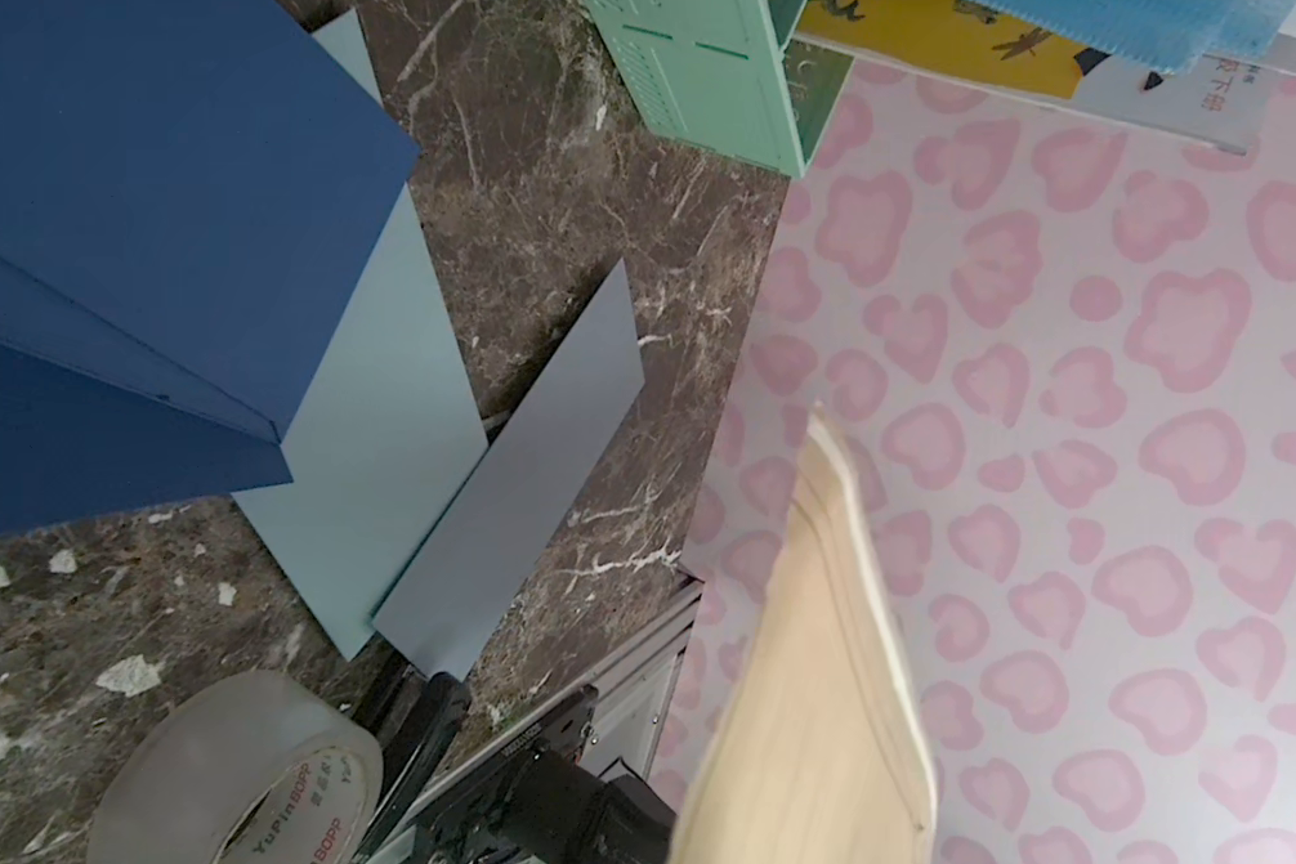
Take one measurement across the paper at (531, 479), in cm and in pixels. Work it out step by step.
Physical size ~ 21.3 cm
Edge pixels: (410, 659), (635, 327)
Apparent size = sqrt((635 - 410)**2 + (659 - 327)**2) = 401 px
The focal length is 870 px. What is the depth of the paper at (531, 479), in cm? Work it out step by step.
Distance = focal length * physical size / apparent size = 870 * 21.3 / 401 = 46.2 cm
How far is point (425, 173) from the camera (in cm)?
32.5
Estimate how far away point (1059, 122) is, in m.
0.671
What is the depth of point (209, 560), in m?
0.302
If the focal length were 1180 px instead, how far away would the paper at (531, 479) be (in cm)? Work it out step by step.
Distance = focal length * physical size / apparent size = 1180 * 21.3 / 401 = 62.7 cm
